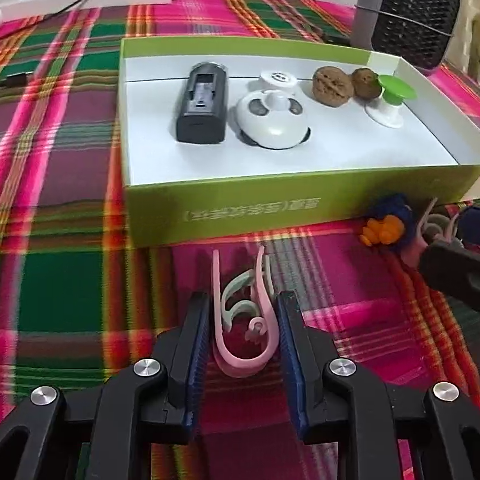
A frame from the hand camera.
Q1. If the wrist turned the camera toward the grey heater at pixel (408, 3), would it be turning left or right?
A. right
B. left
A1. A

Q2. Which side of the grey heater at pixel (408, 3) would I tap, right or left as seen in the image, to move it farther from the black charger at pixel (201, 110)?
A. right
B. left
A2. B

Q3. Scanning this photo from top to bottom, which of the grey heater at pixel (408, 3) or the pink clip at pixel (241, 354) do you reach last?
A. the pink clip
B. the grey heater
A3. A

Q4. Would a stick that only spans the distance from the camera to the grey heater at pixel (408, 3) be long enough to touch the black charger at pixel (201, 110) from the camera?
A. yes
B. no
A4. A

